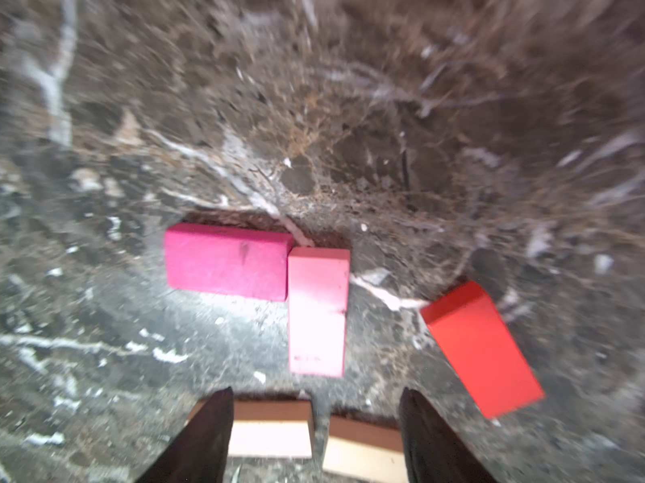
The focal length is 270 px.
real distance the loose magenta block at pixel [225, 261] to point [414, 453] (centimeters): 10.1
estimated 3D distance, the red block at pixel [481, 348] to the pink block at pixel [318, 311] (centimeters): 7.8
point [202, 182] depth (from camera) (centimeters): 13.3
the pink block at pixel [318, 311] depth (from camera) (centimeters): 13.0
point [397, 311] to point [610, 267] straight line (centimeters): 9.7
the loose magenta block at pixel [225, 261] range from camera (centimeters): 12.7
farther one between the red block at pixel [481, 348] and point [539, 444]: point [539, 444]
